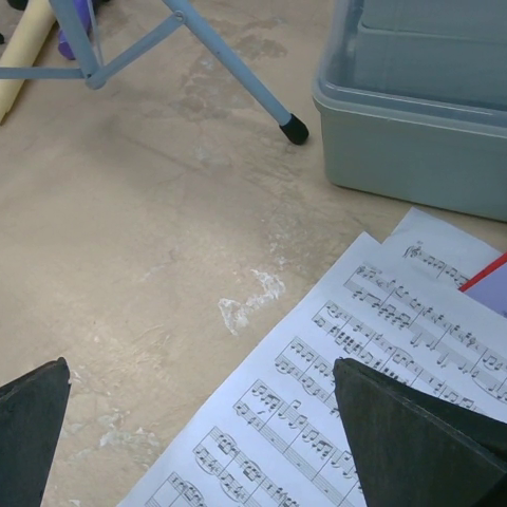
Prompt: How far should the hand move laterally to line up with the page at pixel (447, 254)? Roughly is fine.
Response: right 8 inches

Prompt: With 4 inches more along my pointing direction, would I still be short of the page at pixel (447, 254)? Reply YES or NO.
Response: YES

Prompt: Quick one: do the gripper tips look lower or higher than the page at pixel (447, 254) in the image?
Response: lower

